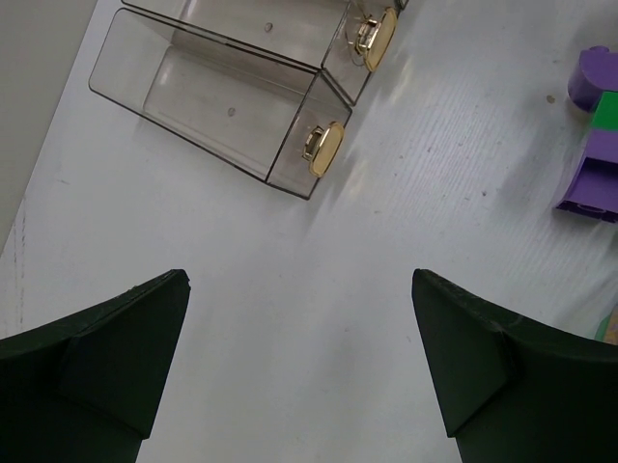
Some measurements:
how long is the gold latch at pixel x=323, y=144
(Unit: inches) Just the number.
1.4
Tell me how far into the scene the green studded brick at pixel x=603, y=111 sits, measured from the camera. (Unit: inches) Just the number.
7.4
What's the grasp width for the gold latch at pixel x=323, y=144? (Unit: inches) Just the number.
0.9
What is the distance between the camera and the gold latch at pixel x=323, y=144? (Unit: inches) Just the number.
9.9
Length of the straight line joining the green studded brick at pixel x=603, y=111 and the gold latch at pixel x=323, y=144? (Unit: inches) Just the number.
6.0
